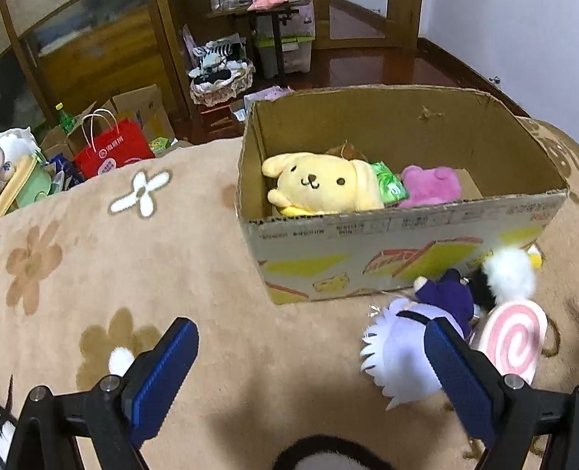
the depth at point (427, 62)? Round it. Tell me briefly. It's roughly 155 centimeters from the lens.
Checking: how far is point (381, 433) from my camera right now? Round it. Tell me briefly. Maybe 17 centimeters.
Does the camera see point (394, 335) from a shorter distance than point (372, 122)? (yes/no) Yes.
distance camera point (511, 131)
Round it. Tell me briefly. Approximately 20 centimeters.
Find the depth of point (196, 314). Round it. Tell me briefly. Around 24 centimeters.
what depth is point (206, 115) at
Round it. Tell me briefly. Point (206, 115) sits about 110 centimeters away.
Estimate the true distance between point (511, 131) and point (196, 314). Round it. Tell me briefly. Best guess: 34 centimeters.
